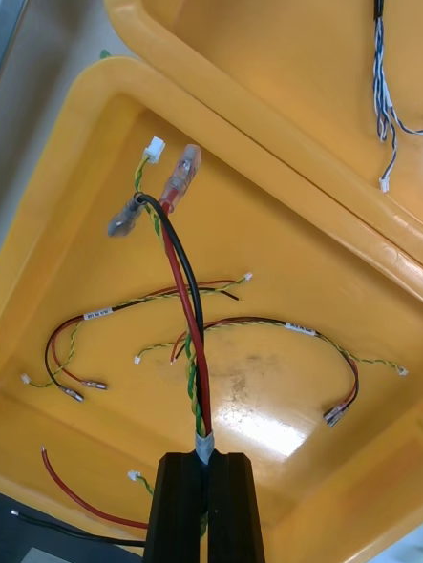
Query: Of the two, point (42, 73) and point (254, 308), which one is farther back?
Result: Point (254, 308) is deeper.
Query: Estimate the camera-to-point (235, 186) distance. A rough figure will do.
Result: 0.24 m or so.
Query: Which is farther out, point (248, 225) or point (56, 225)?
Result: I'd go with point (248, 225).
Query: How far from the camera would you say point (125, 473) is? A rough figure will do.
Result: About 0.33 m.
